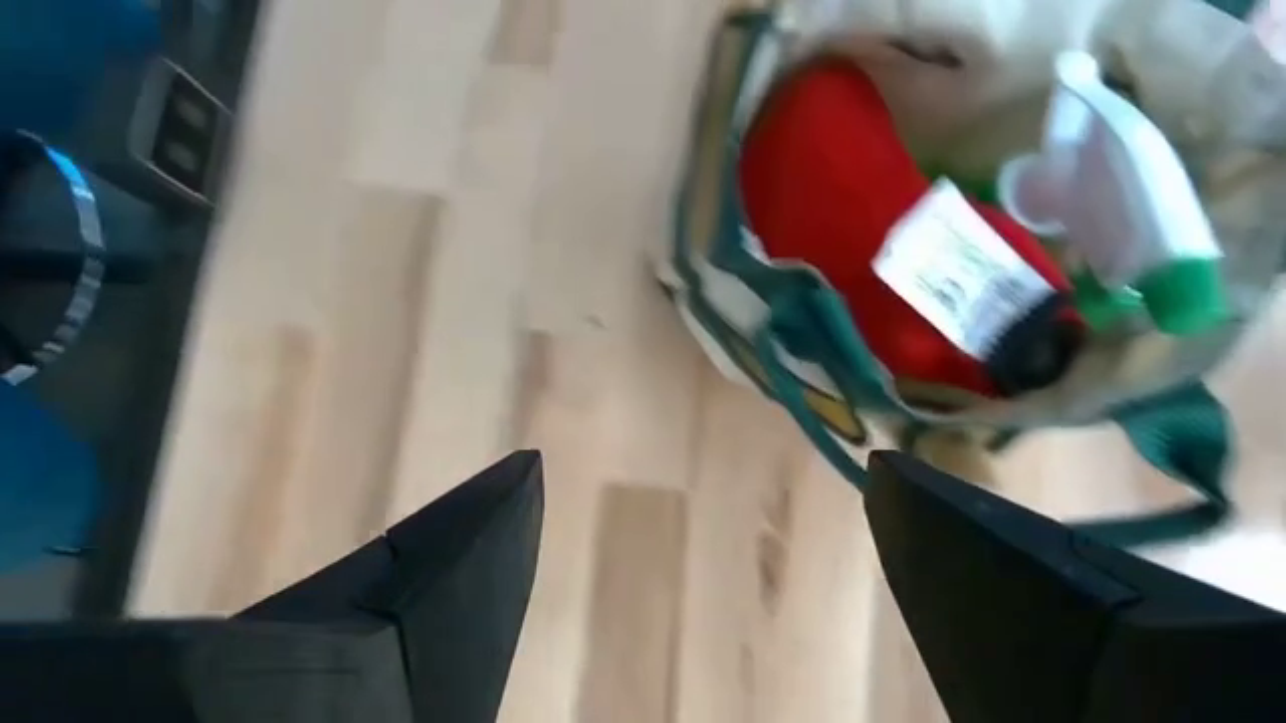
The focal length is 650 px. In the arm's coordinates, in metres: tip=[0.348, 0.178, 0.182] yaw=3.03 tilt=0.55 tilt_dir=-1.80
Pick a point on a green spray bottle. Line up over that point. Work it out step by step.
Green spray bottle: pixel (1126, 211)
Going straight down, the gripper lands at: (650, 481)
Offset right in the picture ≈ 0.111 m
Offset up in the picture ≈ 0.066 m
Picture right, in the arm's axes = (cos(yaw), sin(yaw)) = (cos(3.03), sin(3.03)) = (-0.994, 0.111)
Picture up, in the arm's axes = (-sin(yaw), cos(yaw)) = (-0.111, -0.994)
Move = offset right × picture right + offset up × picture up = 0.111 × (-0.994, 0.111) + 0.066 × (-0.111, -0.994) = (-0.118, -0.053) m
Goal = tip + move = (0.348, 0.178) + (-0.118, -0.053) = (0.230, 0.125) m
Length of the move = √((-0.118)² + (-0.053)²) = 0.129 m
Lined up already (within 0.02 m)? 0.129 ≥ 0.02, so no
